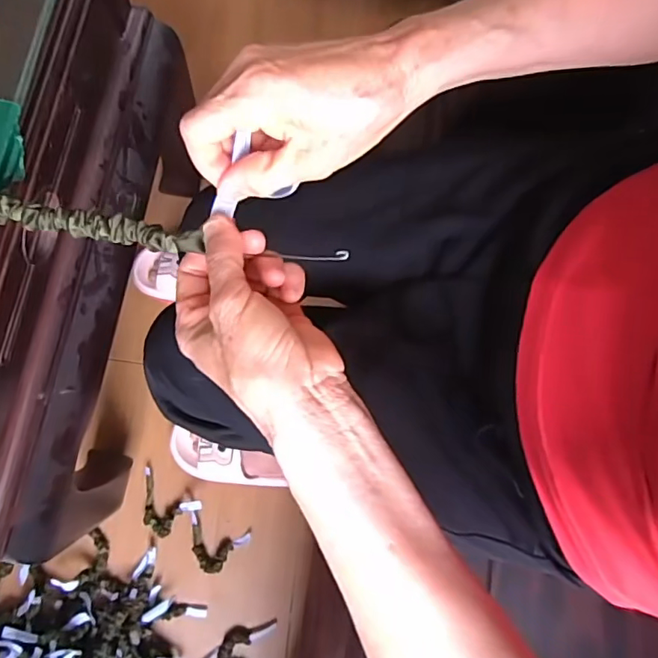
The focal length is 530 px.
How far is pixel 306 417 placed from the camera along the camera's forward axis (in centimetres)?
25.1

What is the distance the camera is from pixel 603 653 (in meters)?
0.501

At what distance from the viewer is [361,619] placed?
0.265 meters

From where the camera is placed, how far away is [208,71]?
1.123 meters

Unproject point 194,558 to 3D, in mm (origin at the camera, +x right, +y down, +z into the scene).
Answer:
(-217, 357, 844)

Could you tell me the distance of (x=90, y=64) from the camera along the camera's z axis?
439mm

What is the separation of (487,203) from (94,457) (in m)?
0.680

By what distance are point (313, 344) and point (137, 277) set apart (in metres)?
0.678

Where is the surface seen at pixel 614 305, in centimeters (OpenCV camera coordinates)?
(15.4, -1.5, 32.1)

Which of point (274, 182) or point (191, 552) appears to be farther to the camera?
point (191, 552)

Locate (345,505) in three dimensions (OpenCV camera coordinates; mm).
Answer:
(5, 79, 255)

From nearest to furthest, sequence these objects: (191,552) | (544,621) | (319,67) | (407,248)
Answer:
(319,67) → (407,248) → (544,621) → (191,552)

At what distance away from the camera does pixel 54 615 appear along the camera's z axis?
2.622ft

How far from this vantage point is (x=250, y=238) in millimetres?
289

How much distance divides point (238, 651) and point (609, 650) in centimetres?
55.4

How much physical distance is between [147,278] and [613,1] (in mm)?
765

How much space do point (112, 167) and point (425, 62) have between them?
371 millimetres

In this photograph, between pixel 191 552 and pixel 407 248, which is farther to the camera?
pixel 191 552

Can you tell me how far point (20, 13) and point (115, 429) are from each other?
0.647 metres

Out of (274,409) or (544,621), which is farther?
(544,621)

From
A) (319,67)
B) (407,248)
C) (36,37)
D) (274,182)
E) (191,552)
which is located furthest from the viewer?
(191,552)

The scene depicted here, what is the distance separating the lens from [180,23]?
106.1 centimetres

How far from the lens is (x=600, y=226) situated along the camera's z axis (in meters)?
0.346
